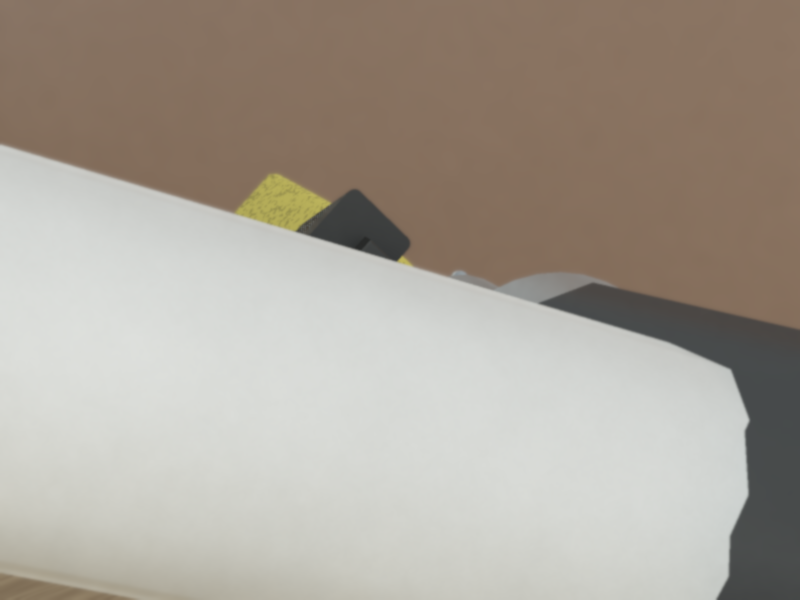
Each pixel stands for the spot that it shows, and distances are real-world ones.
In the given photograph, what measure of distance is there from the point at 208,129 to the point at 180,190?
16.6 cm

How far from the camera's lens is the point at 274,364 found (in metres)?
0.36

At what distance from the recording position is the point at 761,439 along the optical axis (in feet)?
1.38

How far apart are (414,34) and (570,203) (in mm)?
431

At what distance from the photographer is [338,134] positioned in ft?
12.12

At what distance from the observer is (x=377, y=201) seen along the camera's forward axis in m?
3.64

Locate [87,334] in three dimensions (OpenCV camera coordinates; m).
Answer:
(-0.050, 0.006, 0.348)

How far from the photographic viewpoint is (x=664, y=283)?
10.283 feet

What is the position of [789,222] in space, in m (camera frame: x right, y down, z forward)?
(0.526, -0.105, 2.927)

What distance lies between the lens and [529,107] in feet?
10.83

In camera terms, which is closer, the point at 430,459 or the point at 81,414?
the point at 81,414

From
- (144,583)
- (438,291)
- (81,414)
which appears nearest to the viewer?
(81,414)

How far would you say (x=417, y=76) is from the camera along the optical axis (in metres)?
3.50

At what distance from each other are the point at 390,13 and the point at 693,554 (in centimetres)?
316.3

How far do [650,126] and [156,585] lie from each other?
2775 millimetres

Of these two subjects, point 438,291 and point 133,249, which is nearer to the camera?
point 133,249

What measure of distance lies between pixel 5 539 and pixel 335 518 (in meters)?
0.06

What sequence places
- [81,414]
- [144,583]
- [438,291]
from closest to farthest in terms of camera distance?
[81,414], [144,583], [438,291]

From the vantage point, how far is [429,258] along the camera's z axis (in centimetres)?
355.4

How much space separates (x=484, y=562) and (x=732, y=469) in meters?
0.06

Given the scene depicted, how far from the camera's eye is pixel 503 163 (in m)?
3.37

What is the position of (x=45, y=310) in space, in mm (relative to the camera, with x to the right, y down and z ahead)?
(-56, 2, 344)
